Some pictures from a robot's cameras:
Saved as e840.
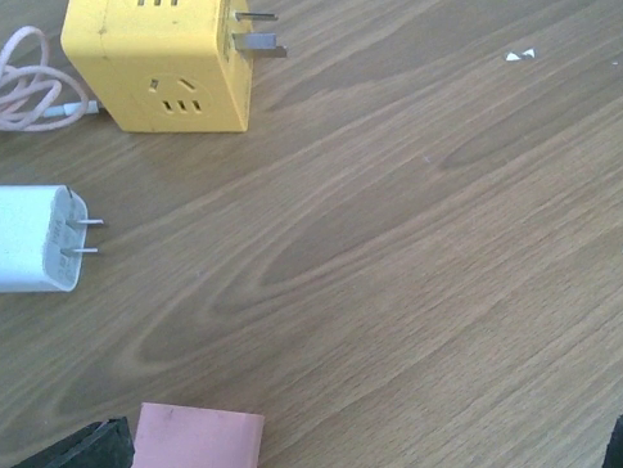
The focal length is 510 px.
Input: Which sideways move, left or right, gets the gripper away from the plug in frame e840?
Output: Right
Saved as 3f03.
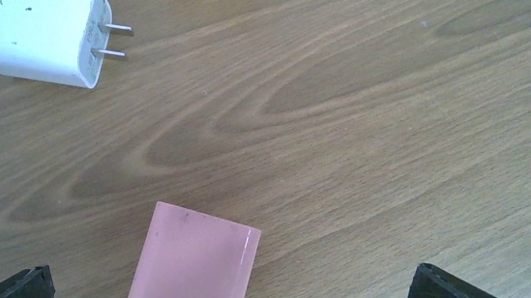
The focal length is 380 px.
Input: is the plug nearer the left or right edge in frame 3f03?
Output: Left
